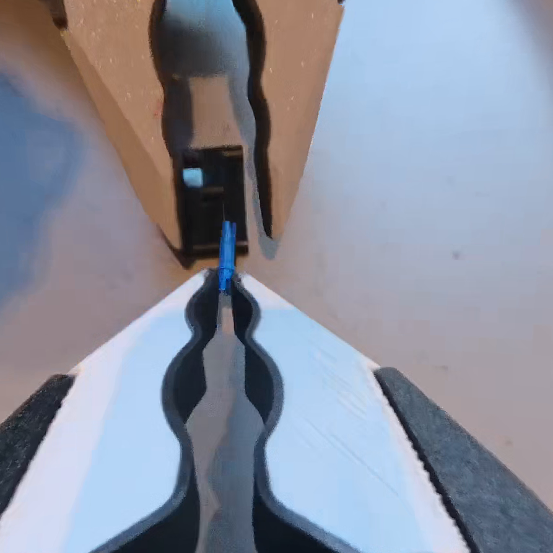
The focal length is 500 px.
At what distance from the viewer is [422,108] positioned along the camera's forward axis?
0.712 feet

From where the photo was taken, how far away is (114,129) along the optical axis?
0.457 feet

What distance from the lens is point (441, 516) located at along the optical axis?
0.07 m

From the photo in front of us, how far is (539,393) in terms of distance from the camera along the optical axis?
167 millimetres

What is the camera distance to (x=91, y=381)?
0.292 feet

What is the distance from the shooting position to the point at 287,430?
82 mm

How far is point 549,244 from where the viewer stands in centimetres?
19.0

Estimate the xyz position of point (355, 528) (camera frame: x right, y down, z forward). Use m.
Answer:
(0.011, 0.035, 0.066)

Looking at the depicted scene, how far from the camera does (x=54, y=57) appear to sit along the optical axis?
0.23 metres

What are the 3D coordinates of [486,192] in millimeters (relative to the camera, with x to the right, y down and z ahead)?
(77, -30, 200)

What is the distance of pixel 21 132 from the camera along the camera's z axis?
21.5 cm
